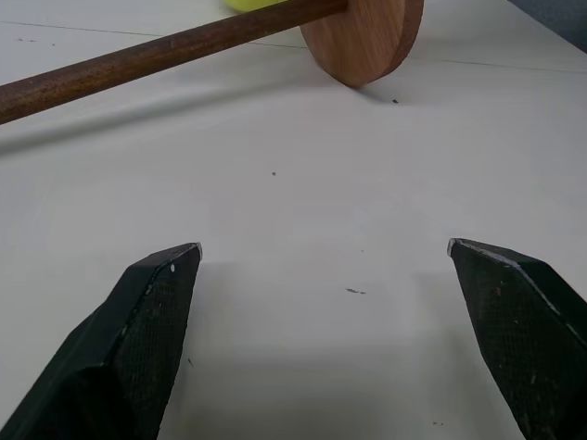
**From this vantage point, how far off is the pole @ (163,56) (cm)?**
Depth: 14.6 cm.

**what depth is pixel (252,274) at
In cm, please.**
Pixel (252,274) sits about 11.7 cm away.

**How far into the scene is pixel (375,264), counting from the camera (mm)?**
126 mm.

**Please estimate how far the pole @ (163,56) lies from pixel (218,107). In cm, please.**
Around 4.0 cm, point to point.

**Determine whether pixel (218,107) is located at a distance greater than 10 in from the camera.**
no

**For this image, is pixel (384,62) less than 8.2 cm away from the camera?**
no

